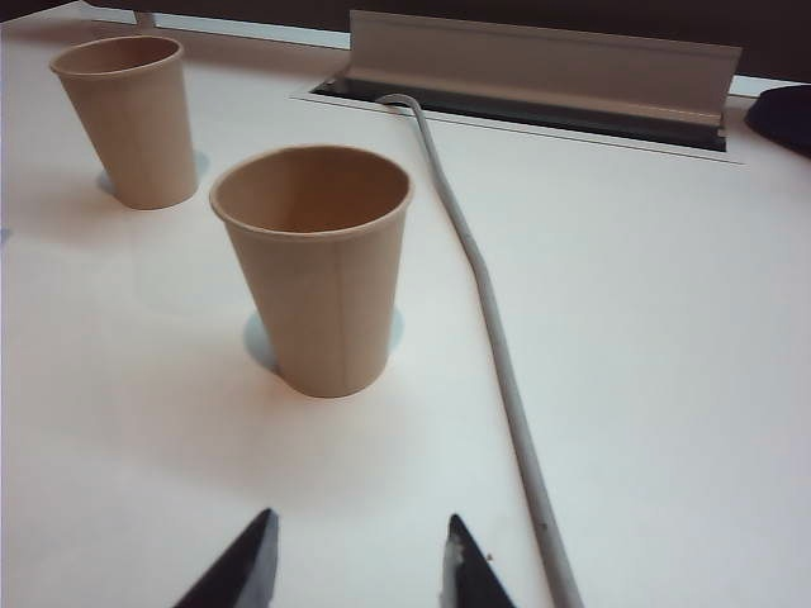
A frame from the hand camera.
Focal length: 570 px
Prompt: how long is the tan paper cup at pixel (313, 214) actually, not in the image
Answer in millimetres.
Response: Best guess, 105 millimetres.

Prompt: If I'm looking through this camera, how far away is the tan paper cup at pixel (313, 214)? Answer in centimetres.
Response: About 26.4 centimetres from the camera.

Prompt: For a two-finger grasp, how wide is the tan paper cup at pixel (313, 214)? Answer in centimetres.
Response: About 6.2 centimetres, judging by the image.

